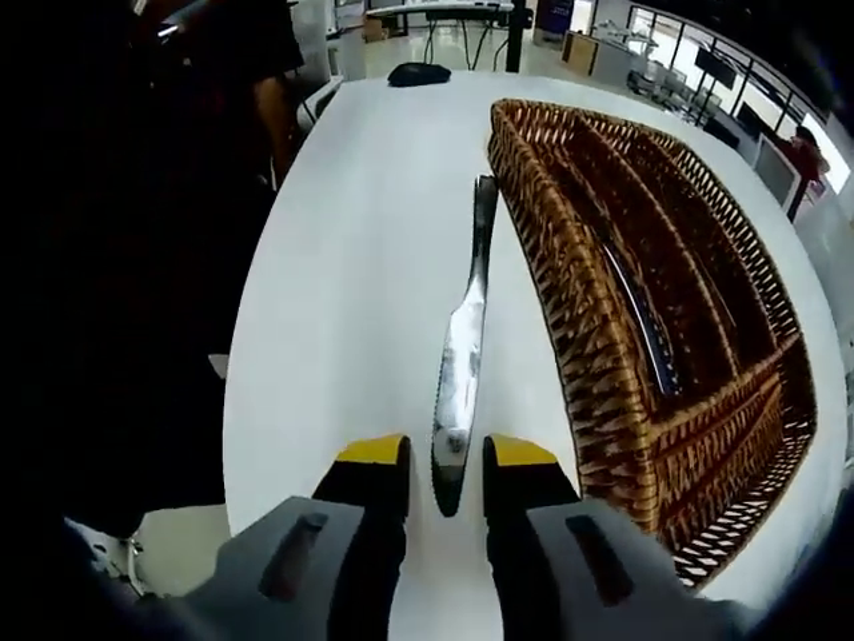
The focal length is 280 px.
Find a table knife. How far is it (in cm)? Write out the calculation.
Position in the image: (461, 349)
Edge pixels: (445, 343), (481, 347)
Span in the image = √((481 - 445)² + (347 - 343)²) = 36 px
Actual span ≈ 1.9 cm
Distance = focal length · actual span / span in the image = 280 · 1.9 / 36 = 14.8 cm
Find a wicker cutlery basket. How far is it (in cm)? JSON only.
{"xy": [569, 286], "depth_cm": 12.1}
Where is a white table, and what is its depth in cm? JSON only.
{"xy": [347, 267], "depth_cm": 17.1}
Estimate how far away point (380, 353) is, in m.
0.145
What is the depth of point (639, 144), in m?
0.200
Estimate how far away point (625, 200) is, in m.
0.163
